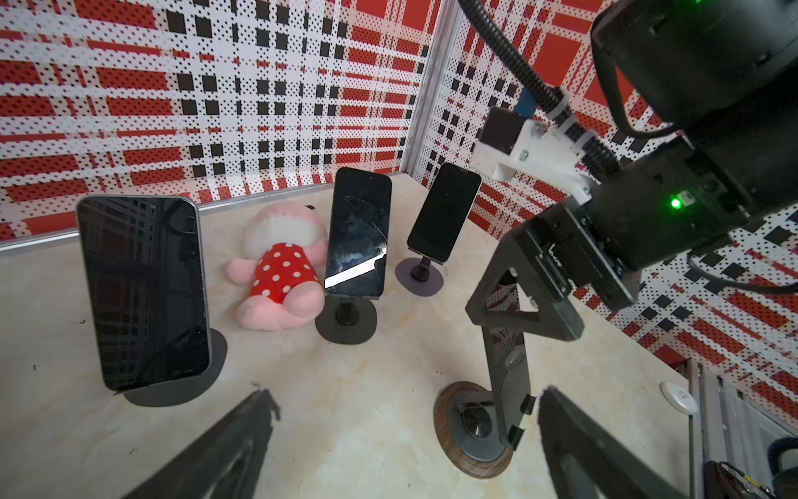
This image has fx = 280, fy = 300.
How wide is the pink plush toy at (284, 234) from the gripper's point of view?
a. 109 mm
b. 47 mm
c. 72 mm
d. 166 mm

a

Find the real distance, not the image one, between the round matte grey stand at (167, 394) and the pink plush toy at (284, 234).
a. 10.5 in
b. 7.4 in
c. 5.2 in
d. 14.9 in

b

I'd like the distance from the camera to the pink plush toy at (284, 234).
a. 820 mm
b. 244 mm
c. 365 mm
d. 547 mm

c

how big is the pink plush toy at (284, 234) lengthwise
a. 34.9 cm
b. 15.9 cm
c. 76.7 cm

b

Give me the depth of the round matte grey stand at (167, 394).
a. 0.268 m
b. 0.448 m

a

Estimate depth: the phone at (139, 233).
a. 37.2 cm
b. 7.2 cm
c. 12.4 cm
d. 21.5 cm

d

